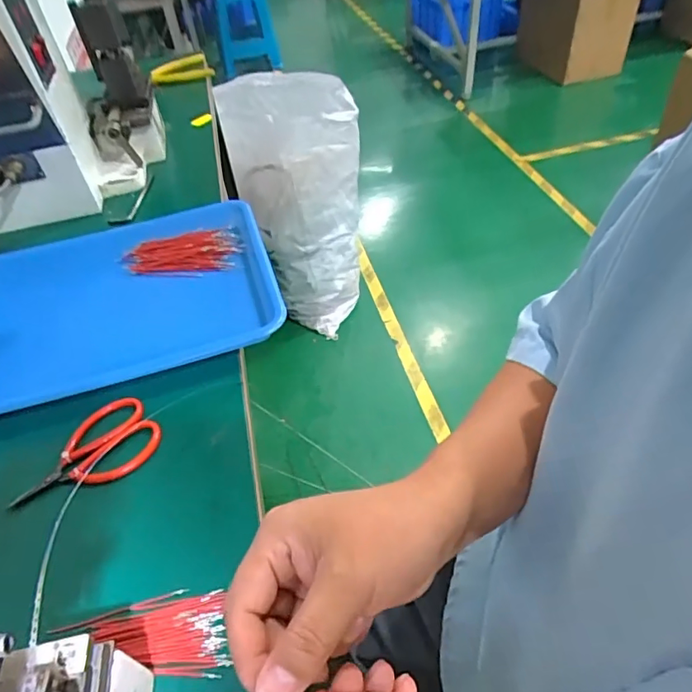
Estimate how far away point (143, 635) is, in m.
0.322
